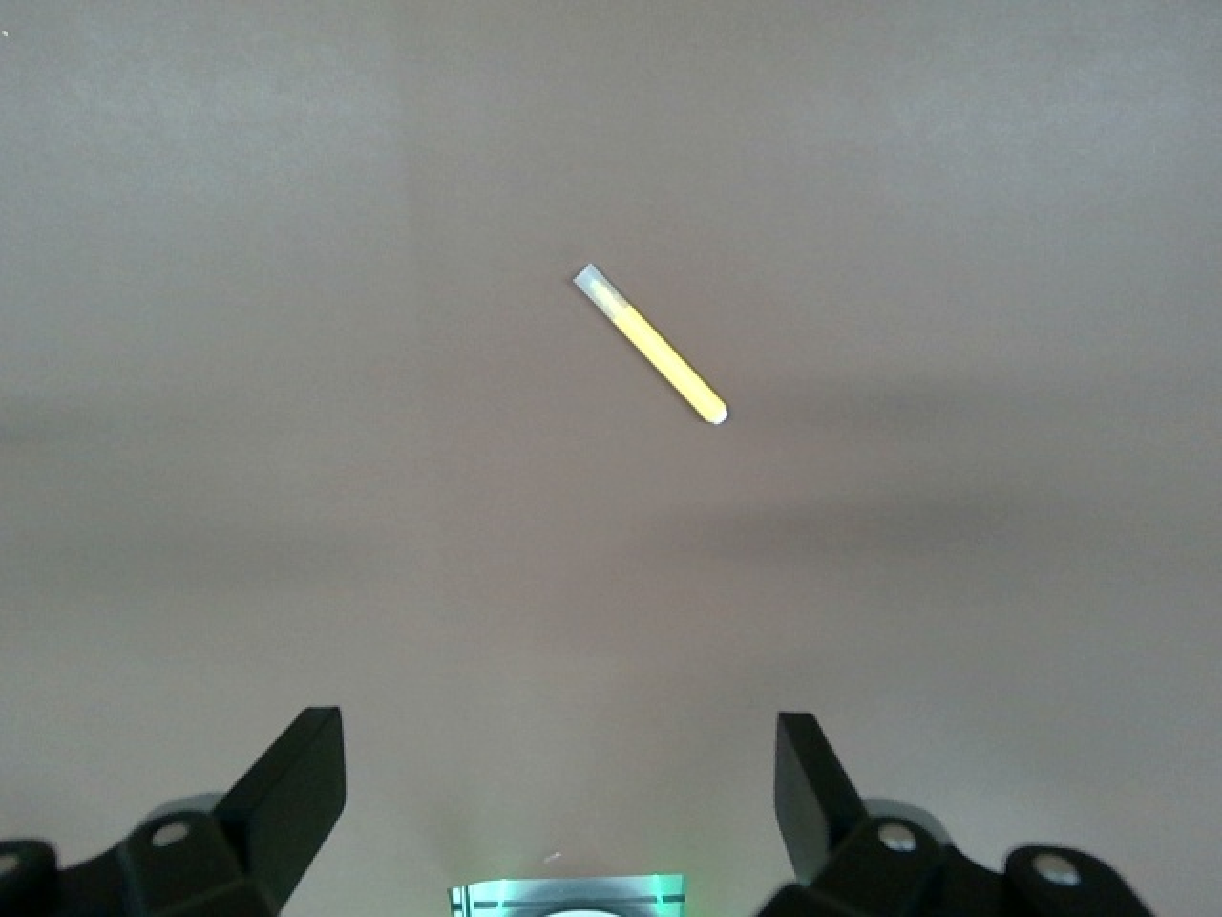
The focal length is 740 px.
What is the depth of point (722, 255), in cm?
46.0
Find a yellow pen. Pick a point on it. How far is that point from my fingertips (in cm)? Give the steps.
Where the fingertips would meet: pixel (567, 730), depth ≈ 16.4 cm
Yellow pen: pixel (592, 281), depth ≈ 45.9 cm
Ahead = object depth - fingertip depth = 45.9 - 16.4 = 29.5 cm
Right of the fingertips ≈ -0.3 cm
Down from the fingertips ≈ -17.1 cm
Distance = √(ahead² + right² + down²) = √(29.5² + (-0.3)² + (-17.1)²) = 34.1 cm
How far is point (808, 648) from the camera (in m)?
0.55
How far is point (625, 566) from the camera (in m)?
0.52
